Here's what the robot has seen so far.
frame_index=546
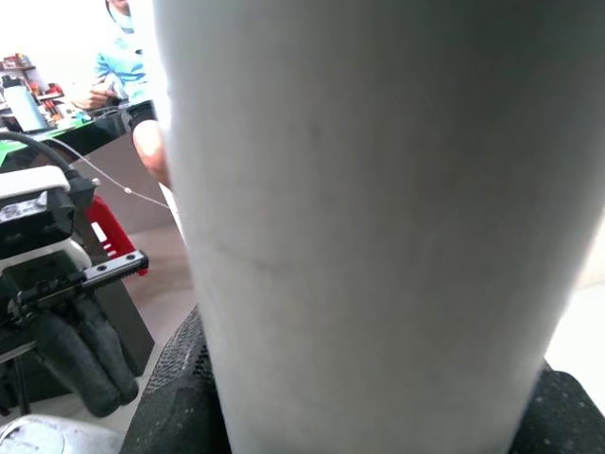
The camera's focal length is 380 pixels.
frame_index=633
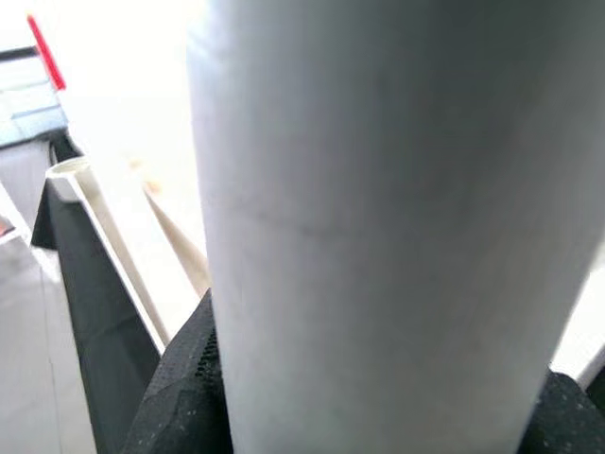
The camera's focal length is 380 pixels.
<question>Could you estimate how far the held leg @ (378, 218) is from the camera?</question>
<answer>around 0.045 m</answer>
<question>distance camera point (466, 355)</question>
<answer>around 0.053 m</answer>
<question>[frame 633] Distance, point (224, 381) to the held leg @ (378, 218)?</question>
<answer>around 0.040 m</answer>
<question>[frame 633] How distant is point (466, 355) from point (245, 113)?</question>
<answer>around 0.044 m</answer>
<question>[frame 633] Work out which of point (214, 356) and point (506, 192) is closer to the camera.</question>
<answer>point (506, 192)</answer>
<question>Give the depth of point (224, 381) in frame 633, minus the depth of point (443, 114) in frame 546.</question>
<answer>0.024 m</answer>
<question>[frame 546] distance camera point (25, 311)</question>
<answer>around 0.209 m</answer>
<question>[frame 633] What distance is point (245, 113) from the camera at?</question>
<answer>around 0.046 m</answer>
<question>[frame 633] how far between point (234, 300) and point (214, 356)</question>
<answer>around 0.014 m</answer>
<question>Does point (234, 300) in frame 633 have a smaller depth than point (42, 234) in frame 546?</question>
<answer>yep</answer>
